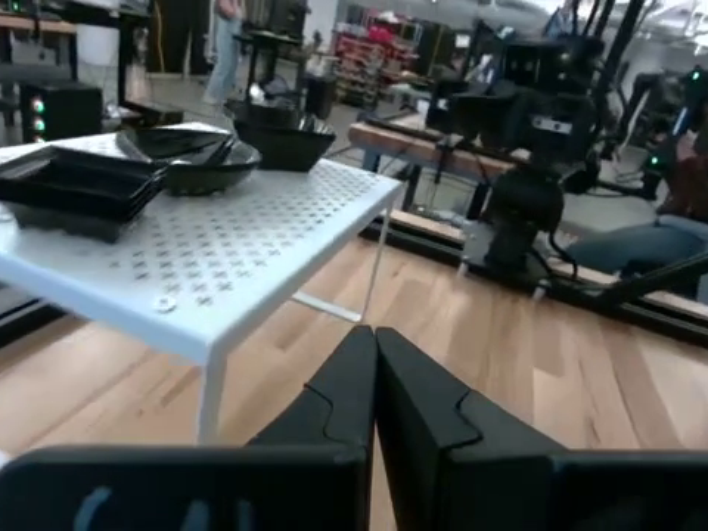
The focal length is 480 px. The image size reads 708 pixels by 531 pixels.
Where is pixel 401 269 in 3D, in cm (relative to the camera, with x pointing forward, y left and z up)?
(65.8, -6.5, -0.5)

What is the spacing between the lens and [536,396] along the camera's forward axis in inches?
17.88

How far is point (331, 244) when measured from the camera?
28.3 centimetres

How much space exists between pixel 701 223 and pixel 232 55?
147.37 inches

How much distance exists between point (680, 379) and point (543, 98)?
0.350 m

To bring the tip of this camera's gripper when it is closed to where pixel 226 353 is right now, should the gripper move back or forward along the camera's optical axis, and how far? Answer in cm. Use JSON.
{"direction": "forward", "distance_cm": 7.3}

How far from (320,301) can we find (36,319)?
26.7 centimetres

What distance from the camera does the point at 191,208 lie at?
0.280m

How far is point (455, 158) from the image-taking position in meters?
1.676

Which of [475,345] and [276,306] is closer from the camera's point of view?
[276,306]

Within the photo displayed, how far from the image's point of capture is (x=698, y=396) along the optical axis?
1.697ft

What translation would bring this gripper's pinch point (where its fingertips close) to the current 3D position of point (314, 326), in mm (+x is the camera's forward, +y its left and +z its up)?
(371, 46, -42)

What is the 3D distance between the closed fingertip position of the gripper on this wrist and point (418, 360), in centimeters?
2.4

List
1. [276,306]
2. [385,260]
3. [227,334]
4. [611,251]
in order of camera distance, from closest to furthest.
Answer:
[227,334] → [276,306] → [385,260] → [611,251]

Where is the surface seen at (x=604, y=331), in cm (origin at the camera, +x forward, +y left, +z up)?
(61.7, -31.8, -8.4)

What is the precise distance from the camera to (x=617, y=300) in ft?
2.138

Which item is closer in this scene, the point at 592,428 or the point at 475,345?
the point at 592,428

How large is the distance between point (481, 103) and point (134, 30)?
15.024ft

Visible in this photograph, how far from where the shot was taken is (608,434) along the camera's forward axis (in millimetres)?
424

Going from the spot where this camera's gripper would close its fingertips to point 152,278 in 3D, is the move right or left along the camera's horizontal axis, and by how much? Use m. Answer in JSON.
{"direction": "left", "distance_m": 0.092}

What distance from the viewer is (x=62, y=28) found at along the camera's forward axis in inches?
152.37

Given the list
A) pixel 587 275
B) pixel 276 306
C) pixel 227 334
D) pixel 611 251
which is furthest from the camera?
pixel 611 251

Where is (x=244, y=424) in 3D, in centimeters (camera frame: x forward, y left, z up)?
(34.1, 8.0, -11.5)

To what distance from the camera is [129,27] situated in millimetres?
4062

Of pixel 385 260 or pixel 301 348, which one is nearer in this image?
pixel 301 348

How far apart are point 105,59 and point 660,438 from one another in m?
5.070

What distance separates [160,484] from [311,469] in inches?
0.44
